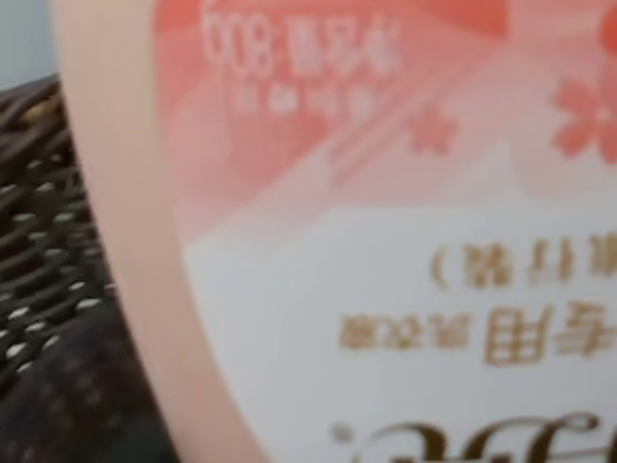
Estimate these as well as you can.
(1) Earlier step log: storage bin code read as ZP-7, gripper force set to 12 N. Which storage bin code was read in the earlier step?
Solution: The storage bin code was ZP-7.
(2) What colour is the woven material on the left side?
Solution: Dark brown, nearly black
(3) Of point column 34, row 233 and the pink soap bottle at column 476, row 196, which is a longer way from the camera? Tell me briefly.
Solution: The more distant is point column 34, row 233.
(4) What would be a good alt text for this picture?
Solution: A blurry, upside-down close-up of a pink bottle with a floral label and Chinese text, with dark woven wicker behind it.
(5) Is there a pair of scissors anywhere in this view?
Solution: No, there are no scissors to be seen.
